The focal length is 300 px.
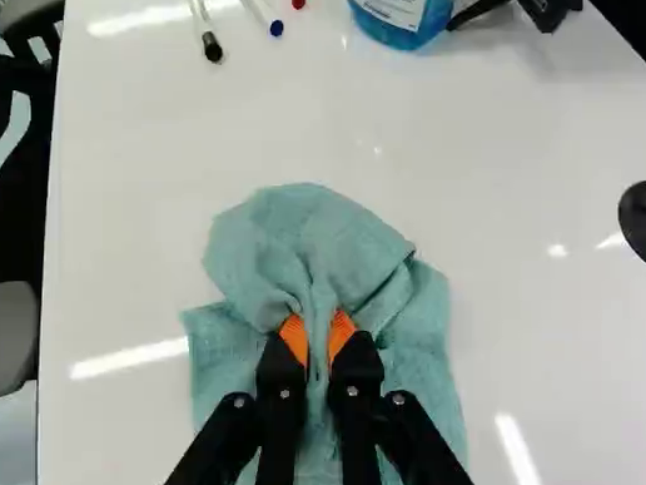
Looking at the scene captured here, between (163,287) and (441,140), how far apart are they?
26.7 cm

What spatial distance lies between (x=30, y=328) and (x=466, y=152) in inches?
15.09

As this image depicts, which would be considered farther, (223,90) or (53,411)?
(223,90)

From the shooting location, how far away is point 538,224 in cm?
24.3

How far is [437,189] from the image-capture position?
0.849 ft

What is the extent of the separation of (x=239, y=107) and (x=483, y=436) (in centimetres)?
33.7

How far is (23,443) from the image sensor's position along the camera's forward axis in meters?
0.811

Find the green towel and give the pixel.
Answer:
(312, 234)

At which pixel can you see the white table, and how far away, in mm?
[128,211], 258 mm

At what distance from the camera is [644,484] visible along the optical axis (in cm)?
16.5

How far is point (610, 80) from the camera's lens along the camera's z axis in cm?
30.6

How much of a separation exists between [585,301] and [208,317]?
0.263 meters

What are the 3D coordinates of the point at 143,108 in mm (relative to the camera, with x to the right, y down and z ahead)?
(-180, -133, 309)

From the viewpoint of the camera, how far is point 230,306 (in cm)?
18.1

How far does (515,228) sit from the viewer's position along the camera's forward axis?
24.2 cm

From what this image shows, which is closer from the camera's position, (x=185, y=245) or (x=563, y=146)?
(x=185, y=245)

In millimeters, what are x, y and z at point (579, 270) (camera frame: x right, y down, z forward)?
(192, 21, 226)

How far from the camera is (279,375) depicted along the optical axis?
0.387ft

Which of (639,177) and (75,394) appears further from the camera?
(639,177)
